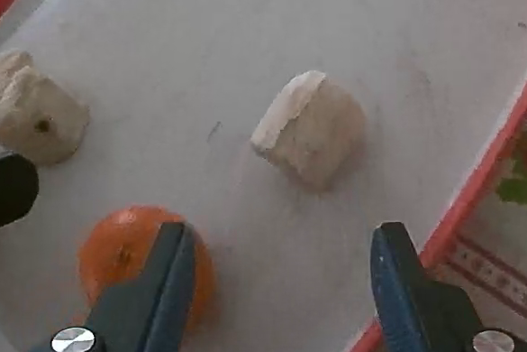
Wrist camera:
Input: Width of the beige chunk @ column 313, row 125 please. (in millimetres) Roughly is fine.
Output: 26 millimeters.
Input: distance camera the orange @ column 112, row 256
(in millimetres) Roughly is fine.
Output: 134 millimeters.
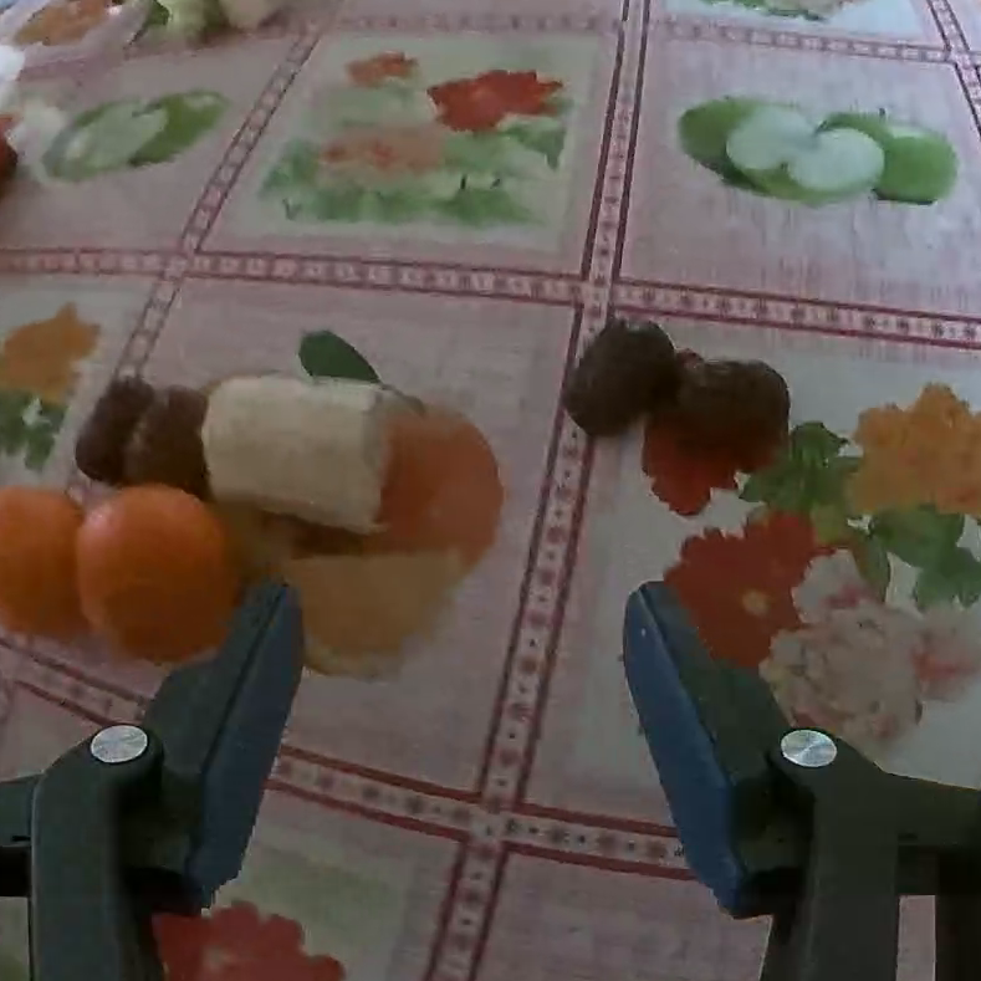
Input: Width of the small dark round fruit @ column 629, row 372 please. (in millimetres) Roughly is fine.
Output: 19 millimeters.
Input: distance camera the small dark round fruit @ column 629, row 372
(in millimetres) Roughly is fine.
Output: 154 millimeters.
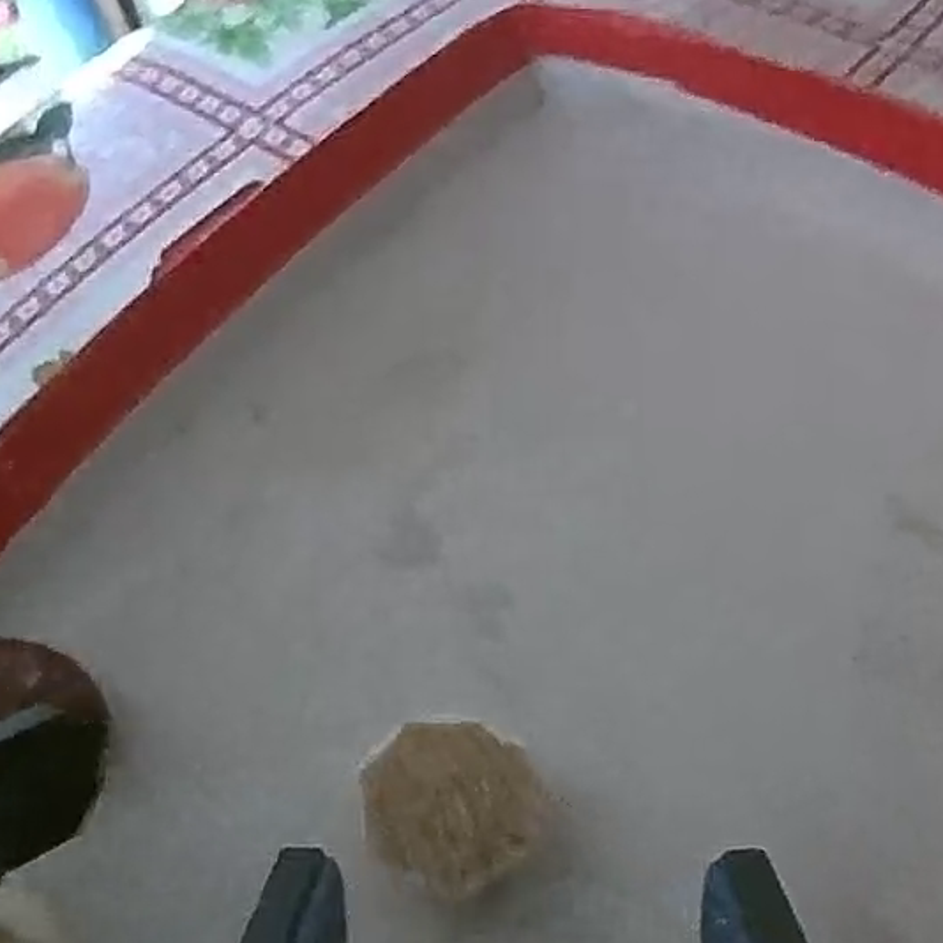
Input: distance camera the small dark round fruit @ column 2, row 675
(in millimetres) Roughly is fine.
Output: 172 millimeters.
